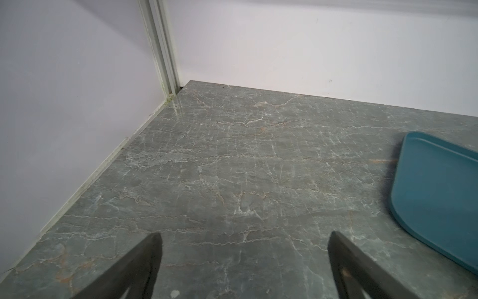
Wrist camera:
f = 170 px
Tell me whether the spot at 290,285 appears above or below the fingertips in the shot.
below
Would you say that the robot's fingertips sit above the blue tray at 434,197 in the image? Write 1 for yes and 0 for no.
0
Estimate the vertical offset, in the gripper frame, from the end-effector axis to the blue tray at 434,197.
68 millimeters down
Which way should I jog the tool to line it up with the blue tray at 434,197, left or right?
right
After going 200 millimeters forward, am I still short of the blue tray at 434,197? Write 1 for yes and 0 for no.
0
